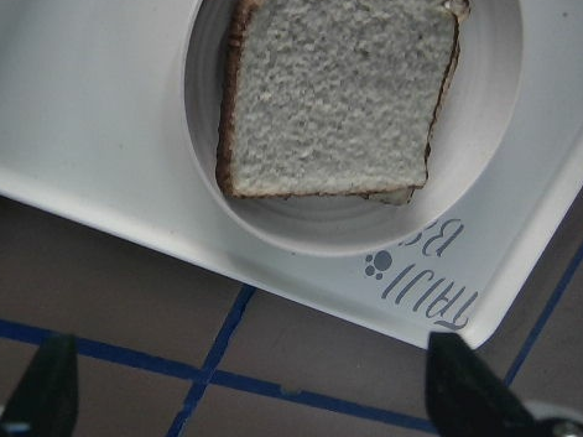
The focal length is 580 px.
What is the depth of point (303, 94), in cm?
24.4
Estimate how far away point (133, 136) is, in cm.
25.7
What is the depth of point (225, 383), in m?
0.324
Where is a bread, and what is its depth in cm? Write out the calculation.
Pixel: (344, 29)
Opposite edges: (226, 49), (453, 67)
Size in pixels = √((453 - 226)² + (67 - 49)²) = 228 px
Real size ≈ 10.3 cm
Depth = focal length · real size / size in pixels = 580 · 10.3 / 228 = 26.2 cm
